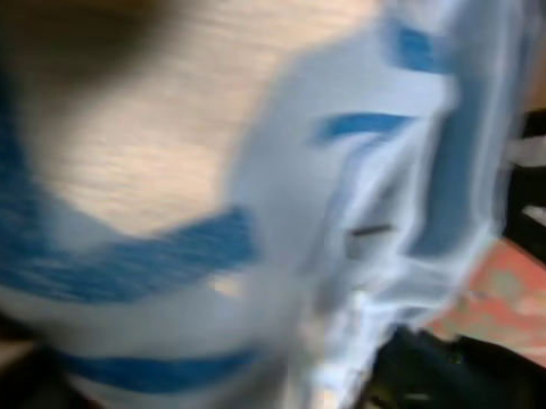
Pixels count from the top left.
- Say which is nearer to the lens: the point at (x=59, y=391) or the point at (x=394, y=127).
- The point at (x=59, y=391).
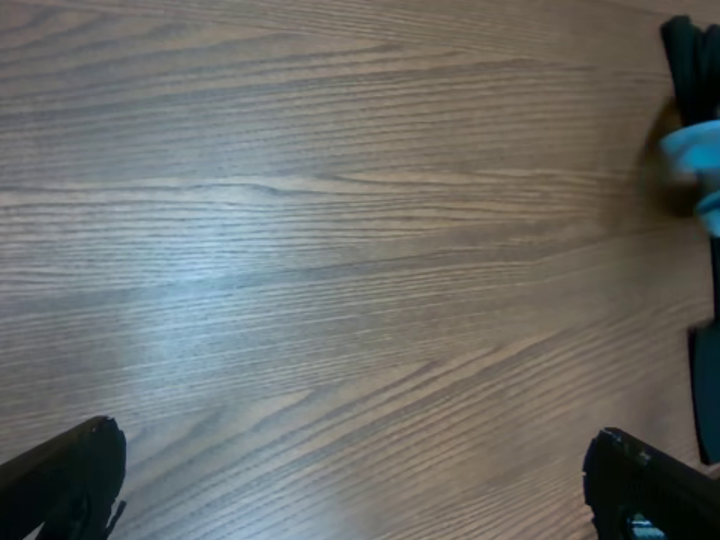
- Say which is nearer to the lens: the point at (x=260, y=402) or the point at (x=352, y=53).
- The point at (x=260, y=402).
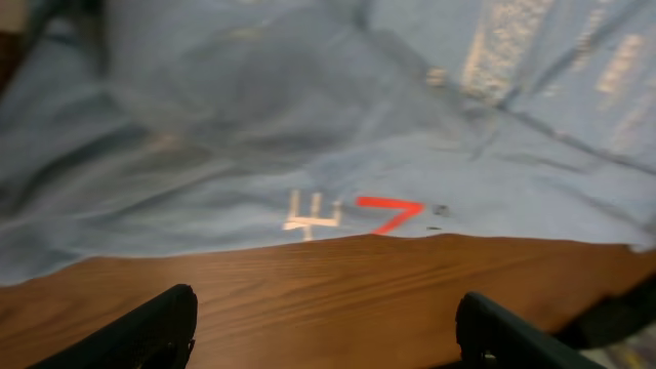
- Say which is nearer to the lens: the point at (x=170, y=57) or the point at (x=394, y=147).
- The point at (x=170, y=57).
